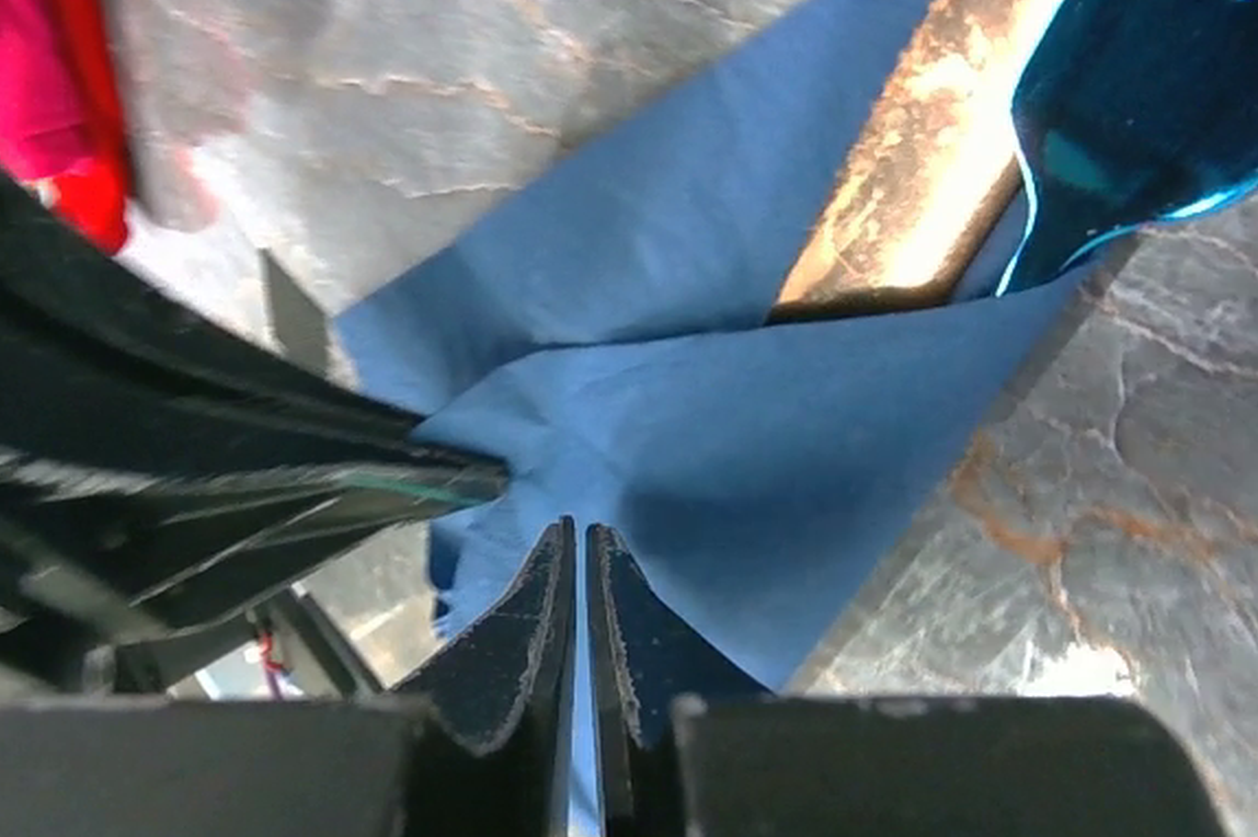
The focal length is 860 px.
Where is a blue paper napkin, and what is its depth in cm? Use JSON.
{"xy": [584, 340], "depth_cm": 16.1}
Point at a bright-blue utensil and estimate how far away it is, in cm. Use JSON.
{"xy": [1153, 110], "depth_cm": 8.1}
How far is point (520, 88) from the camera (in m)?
0.147
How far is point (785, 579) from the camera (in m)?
0.144
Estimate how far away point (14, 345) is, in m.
0.122
